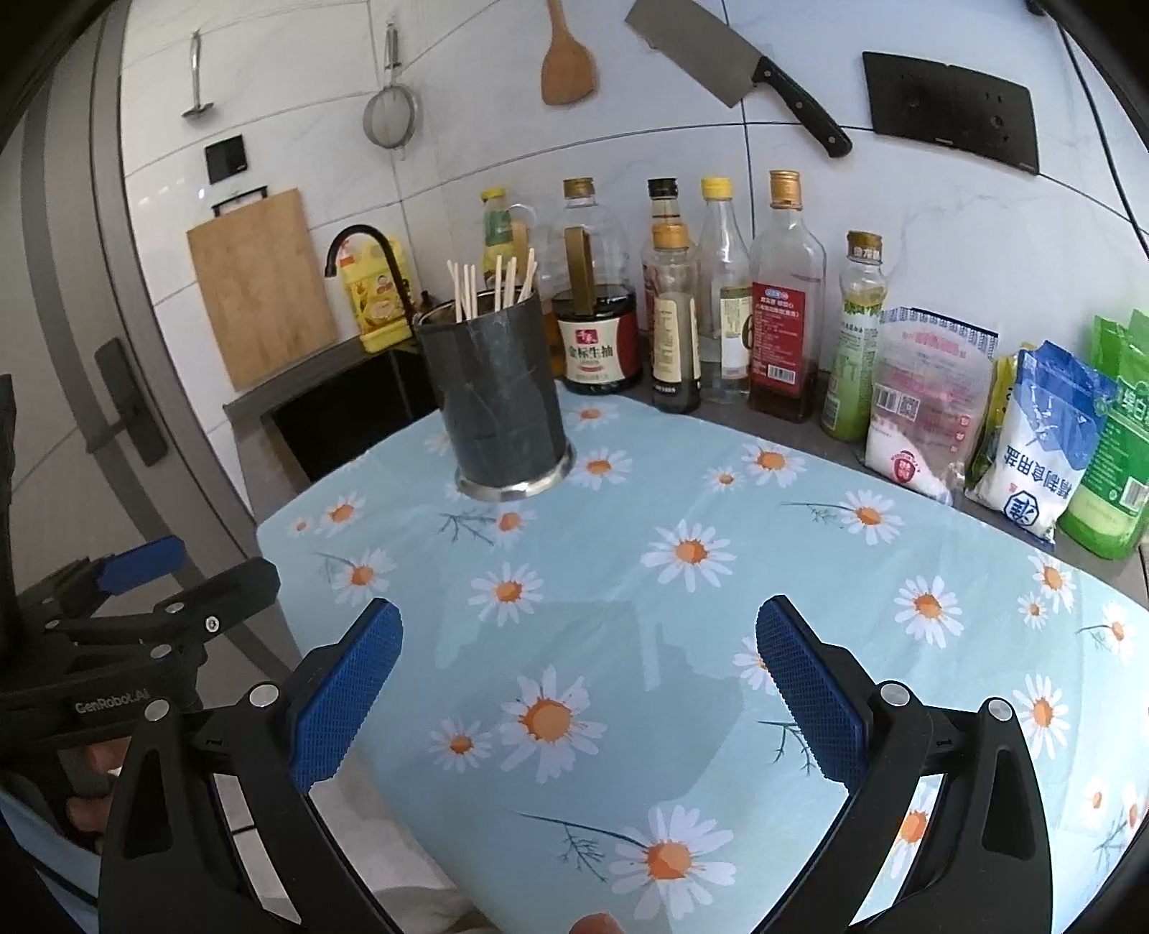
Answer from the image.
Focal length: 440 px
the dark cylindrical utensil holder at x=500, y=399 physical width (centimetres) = 9.6
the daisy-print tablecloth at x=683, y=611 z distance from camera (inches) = 10.7
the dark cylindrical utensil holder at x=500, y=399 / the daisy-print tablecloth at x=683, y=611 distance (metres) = 0.209
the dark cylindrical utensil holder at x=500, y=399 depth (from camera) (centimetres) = 34.3
